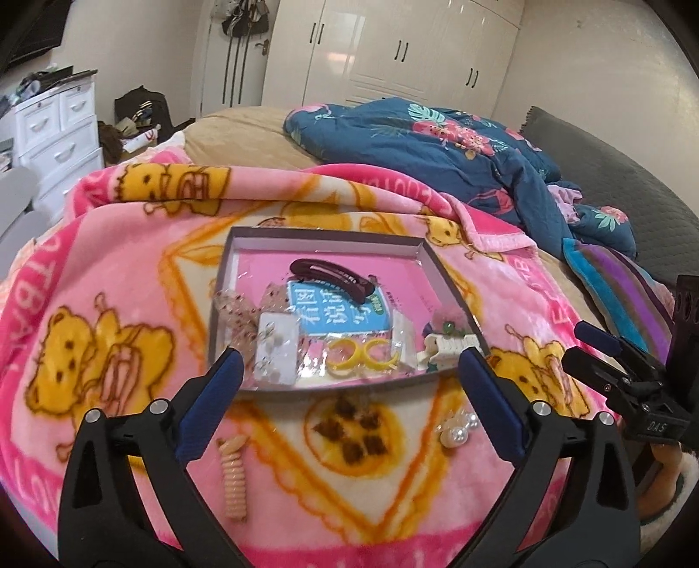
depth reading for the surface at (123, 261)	27.7 cm
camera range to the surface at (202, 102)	233.3 cm
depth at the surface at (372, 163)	58.4 cm
